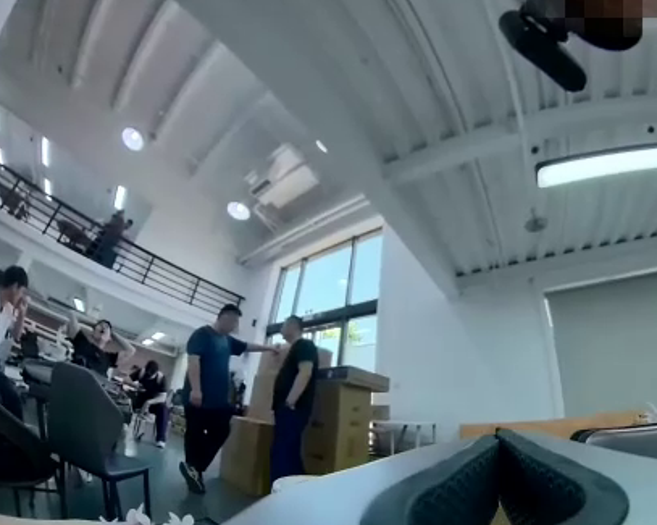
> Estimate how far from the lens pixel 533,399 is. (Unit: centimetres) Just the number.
166.3
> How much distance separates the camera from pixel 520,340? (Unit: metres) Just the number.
2.083
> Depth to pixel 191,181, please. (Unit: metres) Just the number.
6.498
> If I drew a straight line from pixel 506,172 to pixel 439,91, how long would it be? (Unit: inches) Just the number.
33.6
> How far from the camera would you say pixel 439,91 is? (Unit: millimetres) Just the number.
1323
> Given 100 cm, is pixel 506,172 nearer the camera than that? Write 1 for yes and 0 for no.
0
